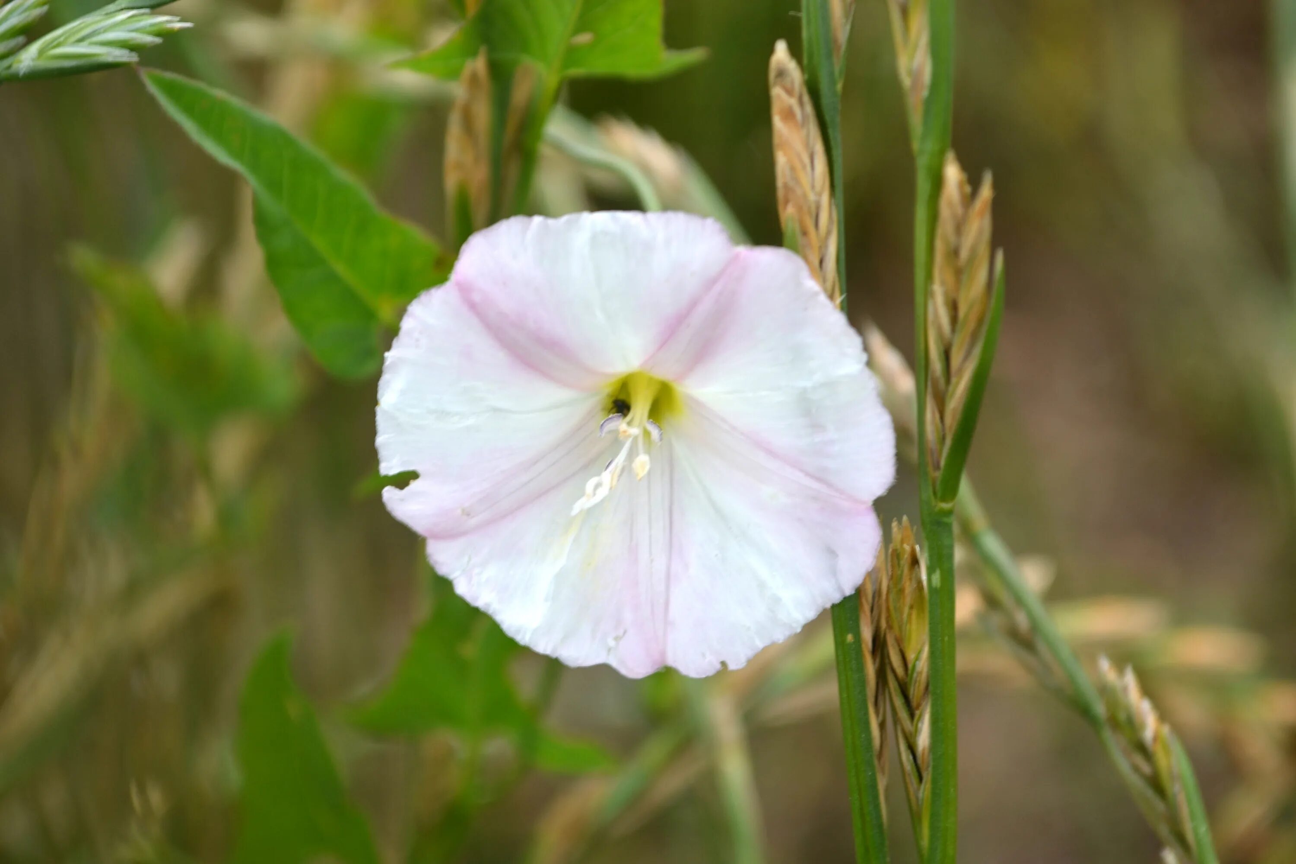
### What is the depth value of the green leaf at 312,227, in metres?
Somewhere near 0.084 metres.

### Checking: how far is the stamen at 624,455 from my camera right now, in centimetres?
The stamen at 624,455 sits about 7.8 centimetres away.

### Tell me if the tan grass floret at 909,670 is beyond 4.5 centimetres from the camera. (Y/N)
Y.

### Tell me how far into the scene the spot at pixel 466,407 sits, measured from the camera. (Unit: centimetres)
7.4 centimetres or so.

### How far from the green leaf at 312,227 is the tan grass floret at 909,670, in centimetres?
approx 4.0 centimetres

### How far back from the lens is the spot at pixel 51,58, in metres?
0.067 metres or so.

